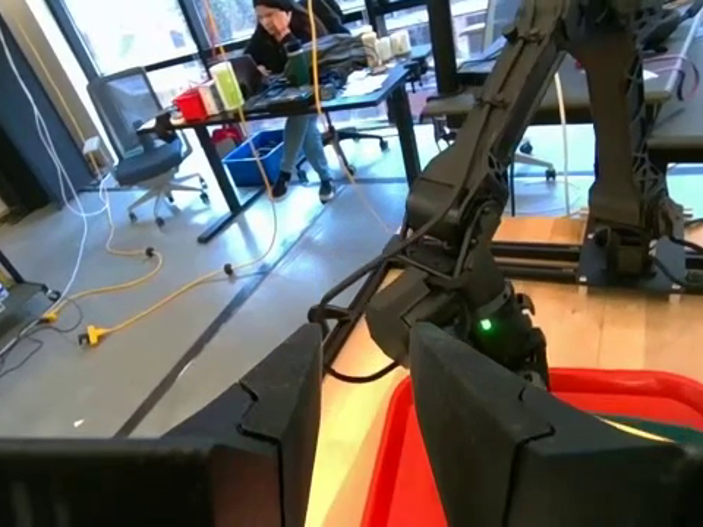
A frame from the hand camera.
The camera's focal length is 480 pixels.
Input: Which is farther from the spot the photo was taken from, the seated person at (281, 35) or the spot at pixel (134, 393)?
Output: Looks like the seated person at (281, 35).
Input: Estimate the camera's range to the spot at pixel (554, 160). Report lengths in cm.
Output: About 260.8 cm from the camera.
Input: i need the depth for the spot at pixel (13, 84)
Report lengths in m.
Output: Approximately 3.885 m.
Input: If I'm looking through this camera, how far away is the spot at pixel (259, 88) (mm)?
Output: Roughly 2457 mm from the viewpoint.
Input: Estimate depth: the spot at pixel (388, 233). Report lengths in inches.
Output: Roughly 102.6 in.
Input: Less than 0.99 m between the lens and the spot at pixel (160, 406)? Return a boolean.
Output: False
